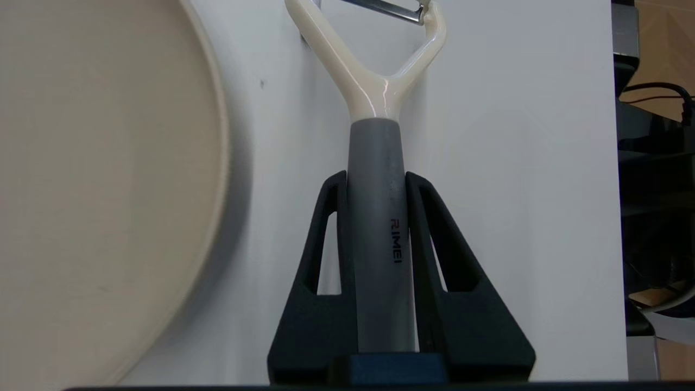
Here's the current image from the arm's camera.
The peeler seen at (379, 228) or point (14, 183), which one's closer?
The peeler seen at (379, 228).

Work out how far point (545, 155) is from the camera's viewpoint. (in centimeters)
18.9 cm.

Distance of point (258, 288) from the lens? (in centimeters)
15.8 cm.

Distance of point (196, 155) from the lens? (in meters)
0.153 m.

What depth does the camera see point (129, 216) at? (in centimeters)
14.6 cm.

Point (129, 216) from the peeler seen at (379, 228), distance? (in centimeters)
10.8 cm.

